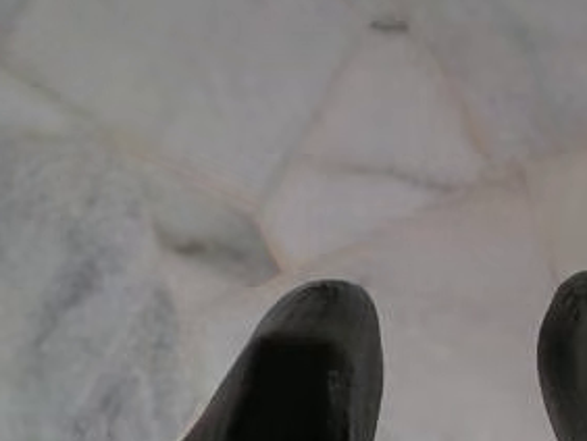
Nearer to camera: the spot at (321, 227), or the spot at (548, 327)?
spot at (548, 327)
between the spot at (71, 229) and the spot at (467, 304) which is further from camera
spot at (71, 229)
How far from the camera would you say the spot at (169, 19) is? Report lengths in inches. Just the number.
32.8
From this vantage point, how far off is the spot at (307, 36)? Report lengths in inches. Just the number.
30.4
Please report the distance between the lens and the spot at (28, 294). Report lengths in inches. Just the number.
33.5
